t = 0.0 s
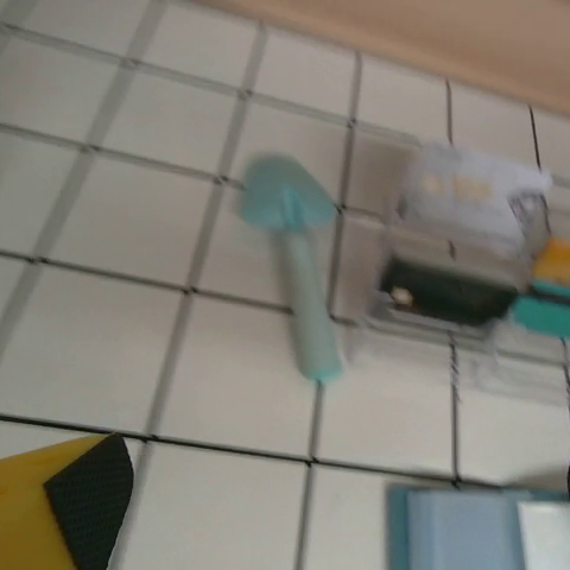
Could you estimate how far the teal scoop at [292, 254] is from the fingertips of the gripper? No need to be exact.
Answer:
approximately 25cm
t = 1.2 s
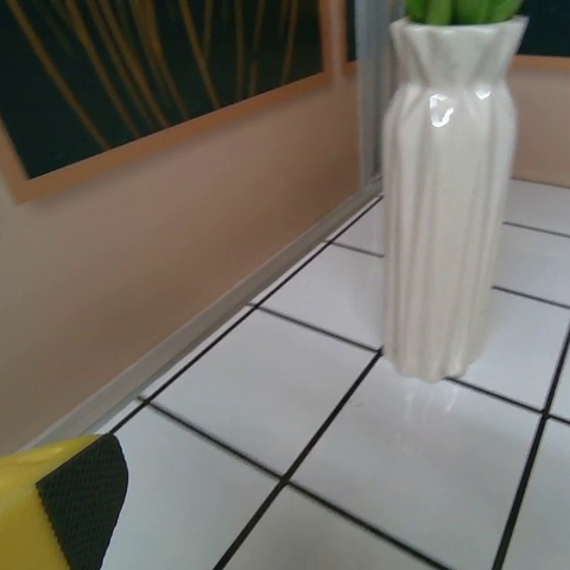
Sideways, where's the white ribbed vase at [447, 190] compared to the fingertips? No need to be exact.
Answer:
right: 4cm
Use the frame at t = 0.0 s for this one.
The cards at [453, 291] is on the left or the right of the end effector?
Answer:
right
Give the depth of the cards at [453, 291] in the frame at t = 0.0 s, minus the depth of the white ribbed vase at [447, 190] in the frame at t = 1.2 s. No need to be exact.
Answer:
10cm
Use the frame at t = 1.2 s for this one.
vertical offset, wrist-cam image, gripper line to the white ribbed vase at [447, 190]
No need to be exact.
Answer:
up: 2cm
